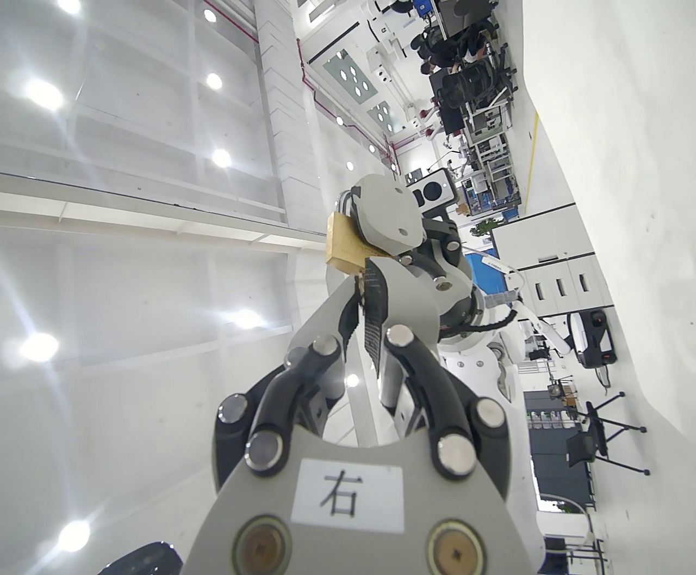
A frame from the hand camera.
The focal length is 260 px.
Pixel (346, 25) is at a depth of 4.1 metres.
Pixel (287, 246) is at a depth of 3.6 metres.
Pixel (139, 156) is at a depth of 2.5 metres.
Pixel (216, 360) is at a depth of 2.9 metres.
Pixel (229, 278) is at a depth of 3.1 metres.
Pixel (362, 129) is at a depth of 5.8 metres.
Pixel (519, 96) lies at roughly 3.5 metres from the camera.
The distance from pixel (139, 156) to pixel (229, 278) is 1.6 metres.
